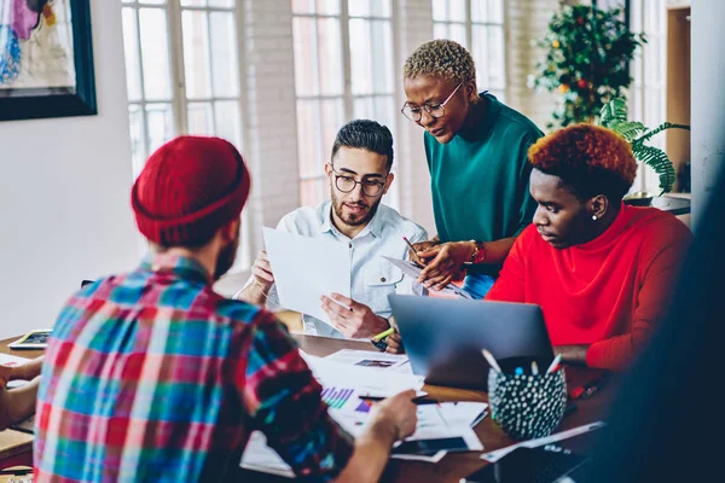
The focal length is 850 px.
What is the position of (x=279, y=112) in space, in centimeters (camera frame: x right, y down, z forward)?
(-54, -83, 552)

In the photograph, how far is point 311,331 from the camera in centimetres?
260

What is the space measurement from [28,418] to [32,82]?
8.27ft

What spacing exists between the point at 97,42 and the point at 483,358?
3.09 m

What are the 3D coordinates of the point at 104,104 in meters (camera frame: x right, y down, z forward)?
(-1.27, -0.68, 4.19)

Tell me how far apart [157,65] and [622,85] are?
12.8ft

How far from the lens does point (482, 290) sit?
8.98ft

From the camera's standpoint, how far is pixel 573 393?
1.72 meters

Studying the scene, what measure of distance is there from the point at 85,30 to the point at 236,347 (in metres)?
3.33

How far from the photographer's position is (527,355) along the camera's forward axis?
1651 mm

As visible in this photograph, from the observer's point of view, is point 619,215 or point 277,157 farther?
point 277,157

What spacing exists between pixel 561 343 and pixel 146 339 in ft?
4.26

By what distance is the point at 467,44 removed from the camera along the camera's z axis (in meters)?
7.15

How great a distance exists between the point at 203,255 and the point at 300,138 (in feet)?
15.2

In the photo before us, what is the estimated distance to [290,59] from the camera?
5566mm

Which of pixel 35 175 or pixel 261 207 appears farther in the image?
pixel 261 207

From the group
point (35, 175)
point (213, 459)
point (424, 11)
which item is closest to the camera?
point (213, 459)

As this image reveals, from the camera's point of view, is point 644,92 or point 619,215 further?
point 644,92

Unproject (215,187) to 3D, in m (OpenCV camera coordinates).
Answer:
(-0.21, -0.08, 1.22)

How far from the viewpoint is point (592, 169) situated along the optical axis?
2.08m

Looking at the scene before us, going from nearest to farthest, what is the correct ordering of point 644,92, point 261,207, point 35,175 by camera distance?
1. point 35,175
2. point 261,207
3. point 644,92

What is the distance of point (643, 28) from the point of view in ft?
26.1

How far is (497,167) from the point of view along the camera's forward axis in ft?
8.76
